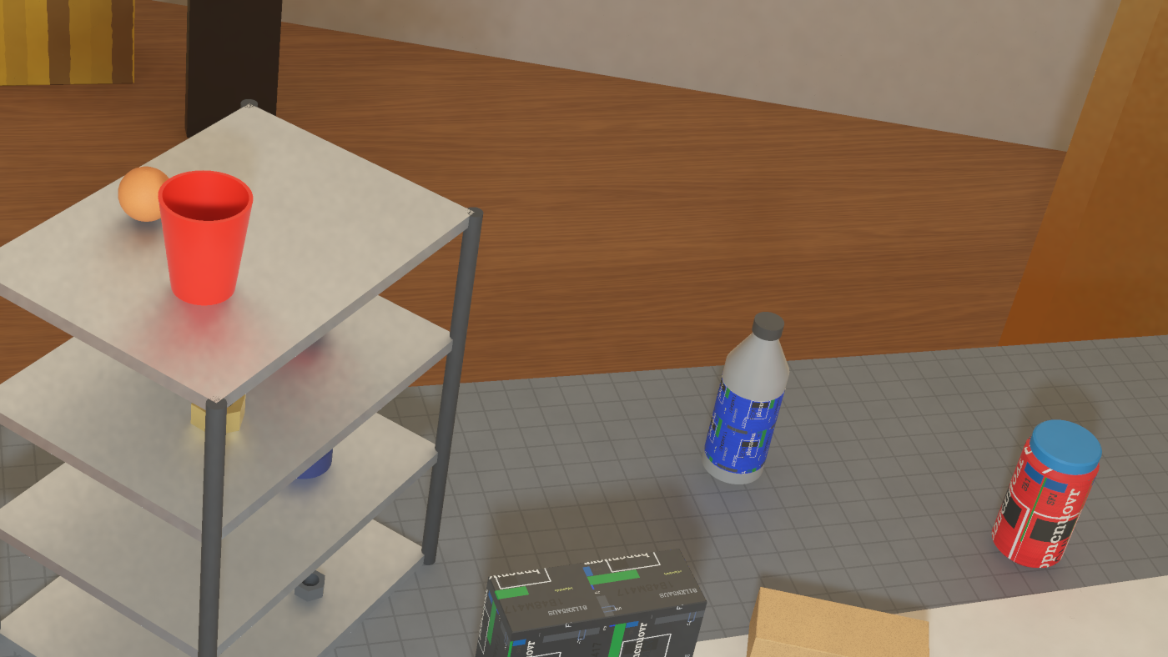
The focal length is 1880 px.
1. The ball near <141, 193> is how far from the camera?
around 1.44 metres
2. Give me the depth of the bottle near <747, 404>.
around 1.87 metres
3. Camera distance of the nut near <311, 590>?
around 1.70 metres
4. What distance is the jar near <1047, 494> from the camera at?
around 1.84 metres
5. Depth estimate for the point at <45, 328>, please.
around 3.23 metres
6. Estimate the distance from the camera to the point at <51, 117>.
around 3.73 metres
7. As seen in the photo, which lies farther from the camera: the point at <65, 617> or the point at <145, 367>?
the point at <65, 617>
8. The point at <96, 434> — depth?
around 1.46 metres
